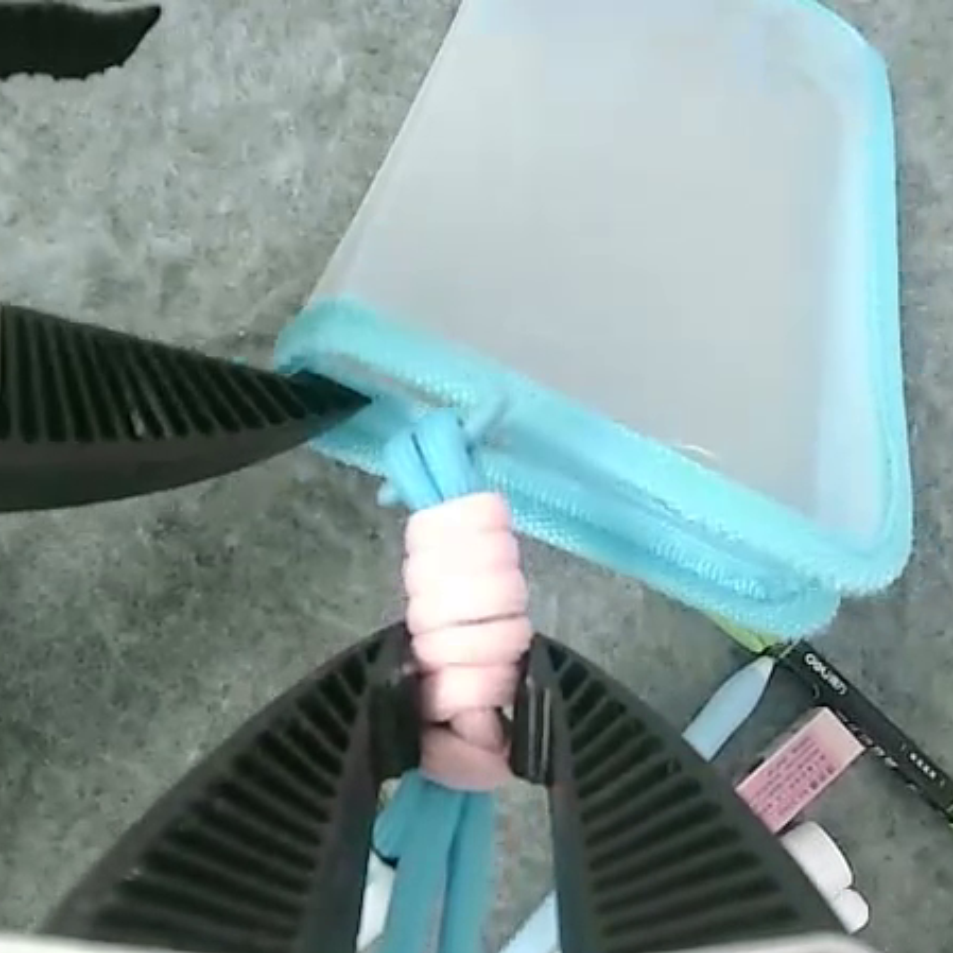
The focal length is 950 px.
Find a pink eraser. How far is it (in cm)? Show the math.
Location: (820, 748)
Endpoints: (775, 746), (820, 791)
Size in the image = sqrt((820 - 775)**2 + (791 - 746)**2) = 64 px
True size ~ 1.7 cm
Depth = focal length * true size / size in the image = 950 * 1.7 / 64 = 25.2 cm
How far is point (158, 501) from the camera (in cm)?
28.9
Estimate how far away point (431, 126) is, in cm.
25.6
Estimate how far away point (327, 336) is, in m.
0.18
